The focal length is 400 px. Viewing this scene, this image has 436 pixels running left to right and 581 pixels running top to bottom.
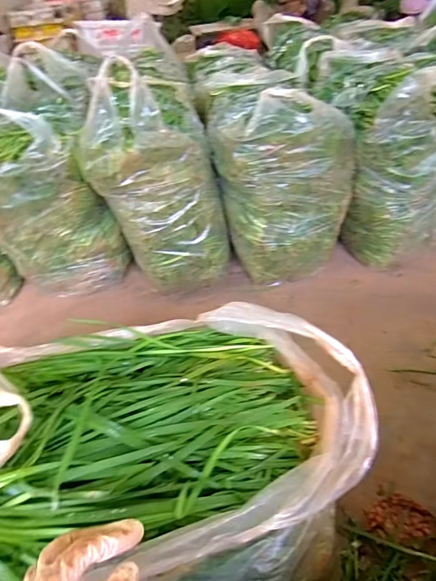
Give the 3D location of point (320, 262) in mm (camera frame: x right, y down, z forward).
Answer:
(300, -83, 1180)

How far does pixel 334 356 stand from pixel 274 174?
2.230 feet

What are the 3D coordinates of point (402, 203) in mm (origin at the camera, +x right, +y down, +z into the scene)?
(493, -232, 1077)

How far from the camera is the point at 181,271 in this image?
3.752ft

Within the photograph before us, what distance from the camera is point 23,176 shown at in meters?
1.00

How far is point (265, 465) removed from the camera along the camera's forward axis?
0.44 meters

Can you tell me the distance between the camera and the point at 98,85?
0.88 m

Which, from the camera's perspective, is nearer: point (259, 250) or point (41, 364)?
point (41, 364)

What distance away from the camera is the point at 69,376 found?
23.17 inches

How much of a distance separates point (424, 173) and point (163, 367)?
2.839 ft

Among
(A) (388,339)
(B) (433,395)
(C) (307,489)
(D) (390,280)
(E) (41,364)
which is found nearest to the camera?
(C) (307,489)

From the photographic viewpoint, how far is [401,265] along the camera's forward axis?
1.21 m

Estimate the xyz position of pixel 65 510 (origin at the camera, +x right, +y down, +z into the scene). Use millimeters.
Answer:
(-146, 210, 384)

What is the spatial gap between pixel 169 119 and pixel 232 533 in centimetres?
99.4

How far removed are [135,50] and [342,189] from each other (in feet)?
3.73

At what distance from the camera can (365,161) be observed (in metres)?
1.05

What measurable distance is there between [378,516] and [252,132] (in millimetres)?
857

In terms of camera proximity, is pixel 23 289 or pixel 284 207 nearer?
pixel 284 207

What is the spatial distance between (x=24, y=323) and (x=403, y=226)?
1136 millimetres

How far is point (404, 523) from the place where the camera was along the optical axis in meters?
0.70

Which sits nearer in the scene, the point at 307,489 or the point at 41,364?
the point at 307,489

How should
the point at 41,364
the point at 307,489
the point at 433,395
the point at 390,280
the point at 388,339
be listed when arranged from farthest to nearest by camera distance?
the point at 390,280 > the point at 388,339 > the point at 433,395 > the point at 41,364 > the point at 307,489

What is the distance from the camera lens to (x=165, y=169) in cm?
99.8
